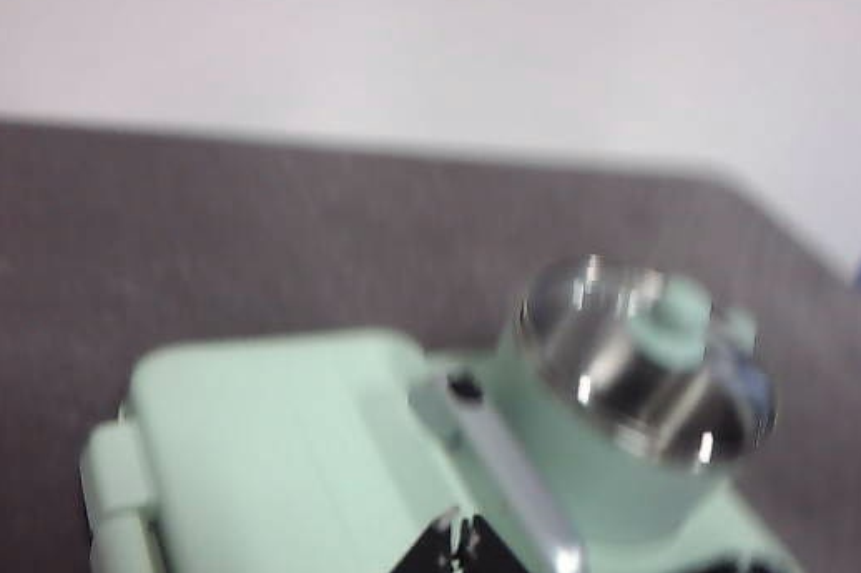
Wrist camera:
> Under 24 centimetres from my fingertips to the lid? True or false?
False
